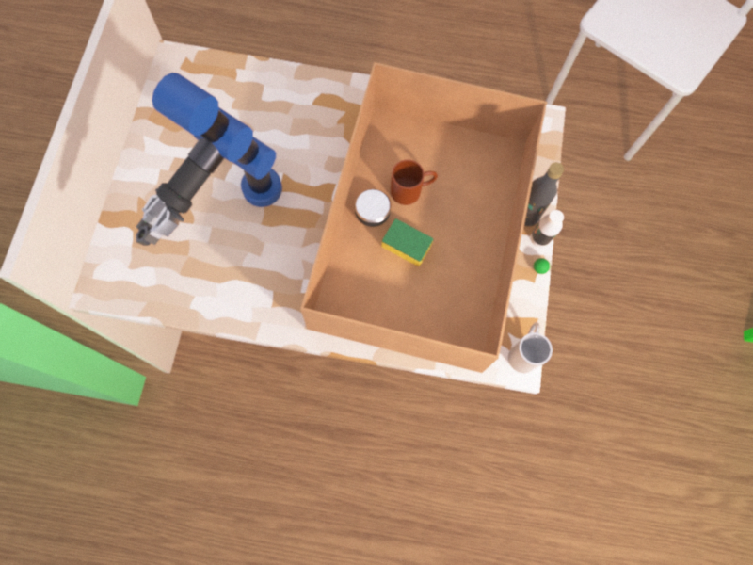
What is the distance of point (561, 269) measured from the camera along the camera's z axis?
2315 mm

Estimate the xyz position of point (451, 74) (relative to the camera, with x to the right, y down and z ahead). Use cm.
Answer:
(30.7, -85.2, 256.4)

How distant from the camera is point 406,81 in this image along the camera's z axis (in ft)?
4.746

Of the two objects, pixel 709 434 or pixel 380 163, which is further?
pixel 709 434

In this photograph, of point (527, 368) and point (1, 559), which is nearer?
point (527, 368)

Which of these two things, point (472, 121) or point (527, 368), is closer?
point (527, 368)

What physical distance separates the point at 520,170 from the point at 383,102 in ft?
1.236

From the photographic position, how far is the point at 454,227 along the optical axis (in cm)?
147.9

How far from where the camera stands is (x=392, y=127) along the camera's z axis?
1.558 metres

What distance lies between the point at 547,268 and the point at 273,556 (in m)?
1.284

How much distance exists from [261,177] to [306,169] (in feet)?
0.627

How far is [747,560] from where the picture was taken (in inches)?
79.66

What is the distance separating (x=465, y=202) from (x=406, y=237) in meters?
0.186

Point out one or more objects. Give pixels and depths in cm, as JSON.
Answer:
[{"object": "sponge", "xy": [407, 242], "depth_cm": 142.4}, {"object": "mug", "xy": [531, 350], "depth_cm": 139.2}]

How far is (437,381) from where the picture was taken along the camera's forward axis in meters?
2.174

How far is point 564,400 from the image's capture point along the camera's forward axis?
2166mm

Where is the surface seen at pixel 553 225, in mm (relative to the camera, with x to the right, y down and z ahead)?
(389, -125, 1370)

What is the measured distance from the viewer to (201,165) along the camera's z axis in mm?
1117
